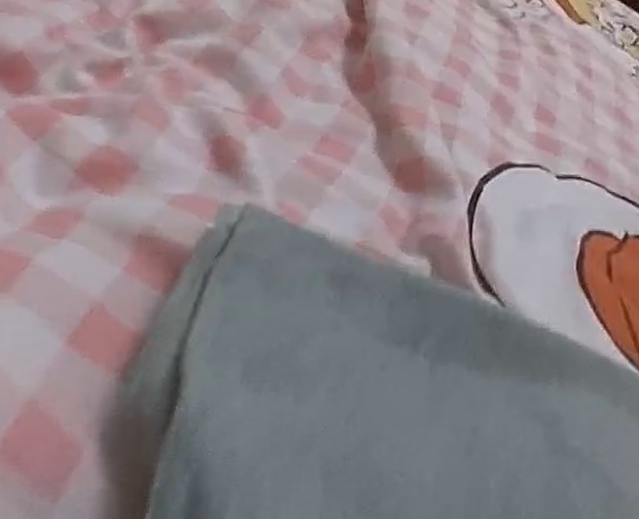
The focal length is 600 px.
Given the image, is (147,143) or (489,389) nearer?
(489,389)

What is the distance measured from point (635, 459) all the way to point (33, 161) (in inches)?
8.36

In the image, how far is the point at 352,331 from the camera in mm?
150

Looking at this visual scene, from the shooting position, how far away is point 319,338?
144mm

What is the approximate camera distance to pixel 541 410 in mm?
154

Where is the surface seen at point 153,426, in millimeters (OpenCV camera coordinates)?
(-35, 34, 119)

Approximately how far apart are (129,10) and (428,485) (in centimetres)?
25.2

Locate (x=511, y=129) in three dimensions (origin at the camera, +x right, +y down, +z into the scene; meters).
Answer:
(0.114, -0.082, 0.341)

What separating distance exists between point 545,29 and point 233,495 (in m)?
0.489

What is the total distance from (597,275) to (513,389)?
0.398 ft

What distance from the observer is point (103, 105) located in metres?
0.219

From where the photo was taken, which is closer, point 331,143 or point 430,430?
point 430,430

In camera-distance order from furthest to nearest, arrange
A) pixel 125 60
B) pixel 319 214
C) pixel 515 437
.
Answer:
1. pixel 125 60
2. pixel 319 214
3. pixel 515 437

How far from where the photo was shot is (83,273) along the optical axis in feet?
0.496

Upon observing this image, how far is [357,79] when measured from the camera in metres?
0.301

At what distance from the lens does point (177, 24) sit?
0.272 meters

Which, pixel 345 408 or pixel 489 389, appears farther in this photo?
pixel 489 389

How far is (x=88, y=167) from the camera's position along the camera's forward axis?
0.189m

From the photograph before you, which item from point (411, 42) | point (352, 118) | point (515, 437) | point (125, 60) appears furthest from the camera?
point (411, 42)

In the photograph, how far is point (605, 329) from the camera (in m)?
0.225

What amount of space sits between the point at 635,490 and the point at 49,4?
0.308 metres

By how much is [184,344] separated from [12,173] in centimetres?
9.6

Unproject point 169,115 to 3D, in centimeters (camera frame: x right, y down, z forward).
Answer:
(-5.7, -5.8, 22.6)
